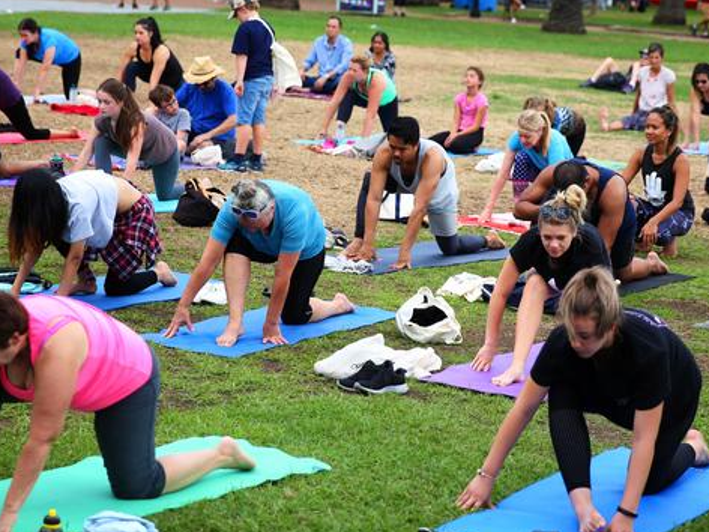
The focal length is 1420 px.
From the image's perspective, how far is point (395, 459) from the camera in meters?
6.30

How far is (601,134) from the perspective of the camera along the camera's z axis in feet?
61.4

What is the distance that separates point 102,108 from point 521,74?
15.0 metres

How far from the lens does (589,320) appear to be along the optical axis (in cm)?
503

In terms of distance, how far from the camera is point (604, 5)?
193 feet

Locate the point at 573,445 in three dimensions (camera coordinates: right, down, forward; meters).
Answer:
(0.84, 0.69, 5.45)

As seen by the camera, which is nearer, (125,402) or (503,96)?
(125,402)

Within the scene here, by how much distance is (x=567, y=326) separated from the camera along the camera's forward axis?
16.8 feet

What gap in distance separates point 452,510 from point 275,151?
33.9 feet

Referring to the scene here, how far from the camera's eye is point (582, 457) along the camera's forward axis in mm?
5458

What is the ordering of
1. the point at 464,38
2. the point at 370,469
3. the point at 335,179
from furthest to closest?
the point at 464,38 > the point at 335,179 > the point at 370,469

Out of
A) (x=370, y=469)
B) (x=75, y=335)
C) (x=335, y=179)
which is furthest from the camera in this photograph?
(x=335, y=179)

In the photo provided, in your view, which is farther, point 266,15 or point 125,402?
point 266,15

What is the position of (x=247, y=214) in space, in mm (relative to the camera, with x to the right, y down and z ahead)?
(-584, -282, 7685)

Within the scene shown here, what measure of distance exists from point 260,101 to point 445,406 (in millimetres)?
7769

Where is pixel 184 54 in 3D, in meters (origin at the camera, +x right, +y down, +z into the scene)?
(-2.79, -3.45, 23.09)

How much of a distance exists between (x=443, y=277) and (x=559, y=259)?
9.99 ft

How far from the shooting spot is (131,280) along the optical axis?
9134 mm

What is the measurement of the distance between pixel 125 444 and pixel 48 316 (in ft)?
2.30

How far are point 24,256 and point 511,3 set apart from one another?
117 feet

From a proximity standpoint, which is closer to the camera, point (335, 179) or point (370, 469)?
point (370, 469)

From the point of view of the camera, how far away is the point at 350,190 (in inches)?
540

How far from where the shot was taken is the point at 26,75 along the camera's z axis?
800 inches
